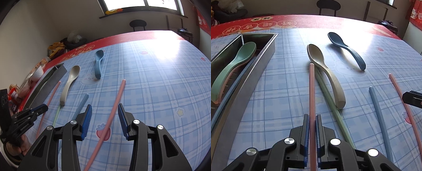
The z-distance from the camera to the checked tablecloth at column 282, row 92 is 17.6 cm.
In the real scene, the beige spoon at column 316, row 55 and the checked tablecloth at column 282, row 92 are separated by 10.3 cm, point to point.
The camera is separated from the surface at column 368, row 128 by 15.0 cm.
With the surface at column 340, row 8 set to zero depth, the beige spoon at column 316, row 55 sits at -93.4 cm.
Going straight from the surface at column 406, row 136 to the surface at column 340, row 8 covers 140.3 cm.
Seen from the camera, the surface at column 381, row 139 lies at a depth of 13.8 cm.
